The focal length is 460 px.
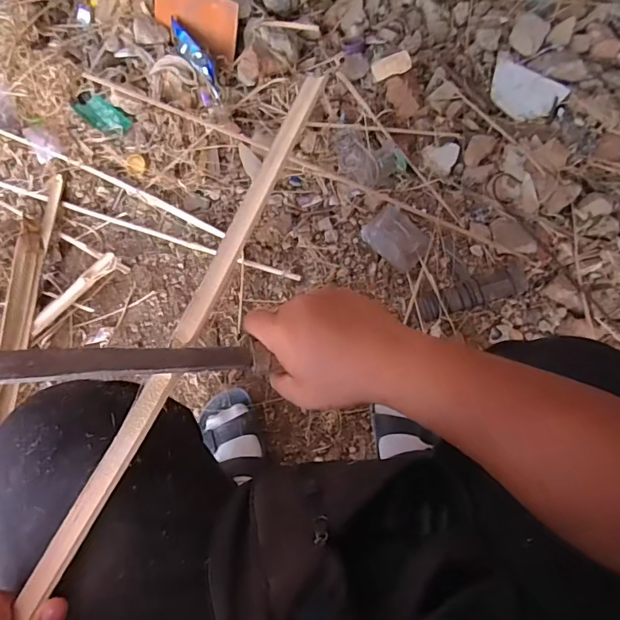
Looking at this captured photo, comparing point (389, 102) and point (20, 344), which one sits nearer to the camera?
point (20, 344)

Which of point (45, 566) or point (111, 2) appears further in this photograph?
point (111, 2)

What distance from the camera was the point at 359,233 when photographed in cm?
89.0

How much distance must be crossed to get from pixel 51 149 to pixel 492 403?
93.5 cm

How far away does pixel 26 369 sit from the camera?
12.54 inches

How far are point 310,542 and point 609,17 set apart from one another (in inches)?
54.04

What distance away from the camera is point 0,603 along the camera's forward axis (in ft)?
1.004

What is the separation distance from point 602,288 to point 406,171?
16.68 inches

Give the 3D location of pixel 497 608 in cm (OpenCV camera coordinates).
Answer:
(14.0, 22.3, 34.3)

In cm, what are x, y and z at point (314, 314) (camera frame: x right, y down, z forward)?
(0.4, 0.3, 34.0)

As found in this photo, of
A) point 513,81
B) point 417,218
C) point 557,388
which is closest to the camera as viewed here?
point 557,388

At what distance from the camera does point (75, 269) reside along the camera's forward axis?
2.876 ft

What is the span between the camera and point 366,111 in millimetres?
943

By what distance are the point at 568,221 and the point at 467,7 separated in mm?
585

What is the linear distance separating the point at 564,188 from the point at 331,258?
0.467m

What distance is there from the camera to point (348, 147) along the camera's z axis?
0.926 meters

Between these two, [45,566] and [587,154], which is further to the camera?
[587,154]

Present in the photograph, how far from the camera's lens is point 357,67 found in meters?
0.964

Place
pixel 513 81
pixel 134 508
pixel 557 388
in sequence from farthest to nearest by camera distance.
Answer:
1. pixel 513 81
2. pixel 134 508
3. pixel 557 388

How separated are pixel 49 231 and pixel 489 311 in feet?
2.792

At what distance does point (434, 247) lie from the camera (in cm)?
87.3

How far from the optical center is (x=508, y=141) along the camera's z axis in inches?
37.49

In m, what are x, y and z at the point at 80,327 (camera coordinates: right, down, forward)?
(-0.418, 0.033, 0.836)
